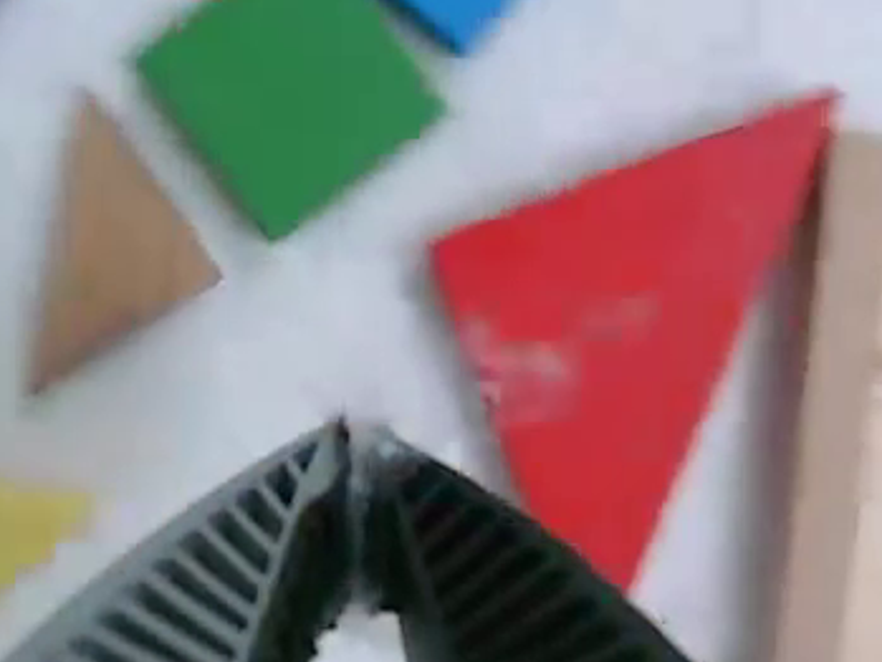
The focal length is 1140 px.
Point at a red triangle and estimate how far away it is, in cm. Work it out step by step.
Location: (622, 314)
Edges: (471, 225), (735, 344)
Size in the image = sqrt((735 - 471)^2 + (344 - 225)^2) = 290 px
Actual size ≈ 4.4 cm
Depth = focal length * actual size / size in the image = 1140 * 4.4 / 290 = 17.3 cm
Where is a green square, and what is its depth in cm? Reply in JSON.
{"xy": [289, 79], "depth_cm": 17.1}
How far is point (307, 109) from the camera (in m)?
0.171
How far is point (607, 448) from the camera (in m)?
0.174
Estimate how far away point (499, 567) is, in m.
0.104
